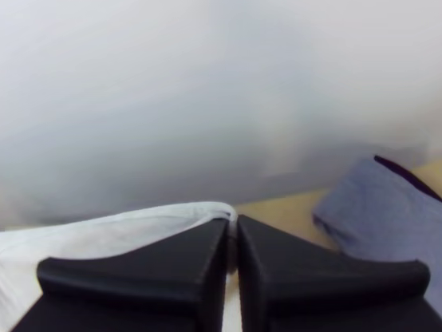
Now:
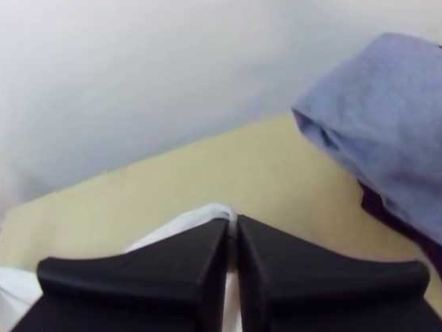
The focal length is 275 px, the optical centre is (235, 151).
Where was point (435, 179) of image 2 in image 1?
[381, 255]
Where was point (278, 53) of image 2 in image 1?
[291, 148]
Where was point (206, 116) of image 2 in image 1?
[227, 181]
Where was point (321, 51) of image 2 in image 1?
[319, 149]
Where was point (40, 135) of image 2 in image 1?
[70, 173]
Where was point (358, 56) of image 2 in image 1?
[351, 178]
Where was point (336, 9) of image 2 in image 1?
[337, 126]
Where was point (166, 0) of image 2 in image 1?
[226, 106]
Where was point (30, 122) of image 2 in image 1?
[64, 162]
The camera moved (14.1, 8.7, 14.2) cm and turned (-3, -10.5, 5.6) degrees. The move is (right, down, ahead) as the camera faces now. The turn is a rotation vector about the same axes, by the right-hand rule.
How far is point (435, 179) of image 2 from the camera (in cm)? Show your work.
In image 1: (381, 255)
Lens distortion: too large to triangulate
Depth ≈ 13.6 cm
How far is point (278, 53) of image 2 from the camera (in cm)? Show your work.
In image 1: (291, 148)
Lens distortion: too large to triangulate
Depth ≈ 35.2 cm
